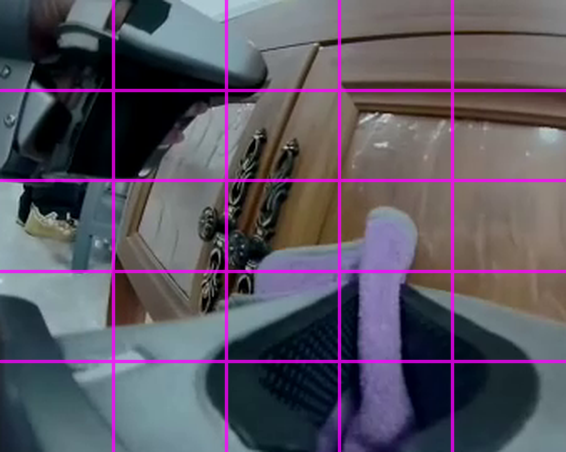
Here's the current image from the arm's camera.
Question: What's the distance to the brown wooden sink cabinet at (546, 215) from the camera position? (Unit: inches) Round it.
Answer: ~3in.

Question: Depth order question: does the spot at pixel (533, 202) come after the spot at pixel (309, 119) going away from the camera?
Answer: No.

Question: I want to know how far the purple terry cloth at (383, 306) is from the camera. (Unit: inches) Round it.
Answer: ~4in.

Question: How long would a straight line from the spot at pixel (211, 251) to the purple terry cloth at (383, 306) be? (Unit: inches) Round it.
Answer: ~6in.

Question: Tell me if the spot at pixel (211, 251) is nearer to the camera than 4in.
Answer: No.

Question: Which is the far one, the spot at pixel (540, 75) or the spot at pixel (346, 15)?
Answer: The spot at pixel (346, 15).

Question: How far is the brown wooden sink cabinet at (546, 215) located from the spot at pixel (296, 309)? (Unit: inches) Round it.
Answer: ~4in.

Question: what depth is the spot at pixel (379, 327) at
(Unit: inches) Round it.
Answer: ~4in.

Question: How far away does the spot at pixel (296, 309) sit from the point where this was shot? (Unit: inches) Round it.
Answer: ~4in.

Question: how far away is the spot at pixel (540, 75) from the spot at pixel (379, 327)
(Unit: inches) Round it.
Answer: ~5in.

